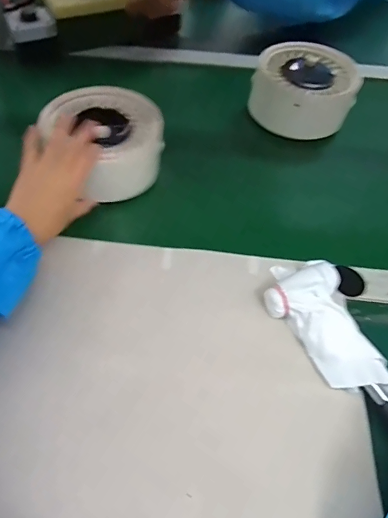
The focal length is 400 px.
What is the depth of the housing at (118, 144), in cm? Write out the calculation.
Endpoints: (35, 124), (164, 124)
Actual span ≈ 16.2 cm
Apparent span = 164 - 35 = 129 px
Distance from the camera = focal length · actual span / apparent span = 400 · 16.2 / 129 = 50.2 cm
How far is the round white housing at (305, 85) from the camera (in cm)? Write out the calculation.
Endpoints: (250, 85), (362, 85)
Actual span ≈ 16.5 cm
Apparent span = 362 - 250 = 112 px
Distance from the camera = focal length · actual span / apparent span = 400 · 16.5 / 112 = 58.9 cm
